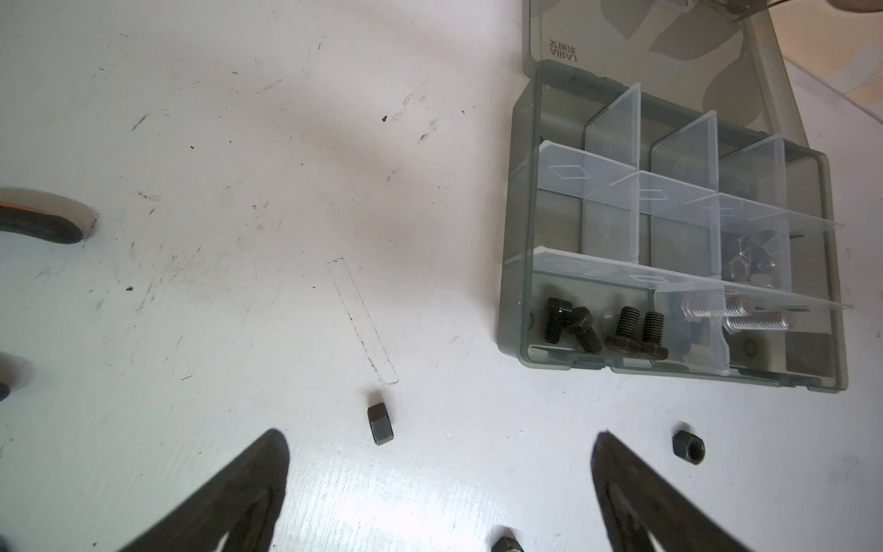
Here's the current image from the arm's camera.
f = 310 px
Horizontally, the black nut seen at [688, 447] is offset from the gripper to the right.
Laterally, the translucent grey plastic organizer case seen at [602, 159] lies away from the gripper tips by 0.108m to the right.
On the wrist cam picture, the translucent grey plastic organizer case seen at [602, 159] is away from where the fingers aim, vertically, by 0.059m up.
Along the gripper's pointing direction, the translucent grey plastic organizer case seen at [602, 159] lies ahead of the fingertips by 0.154m.
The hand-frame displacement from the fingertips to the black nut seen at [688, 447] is 0.203m to the right, 0.144m down and 0.103m forward.
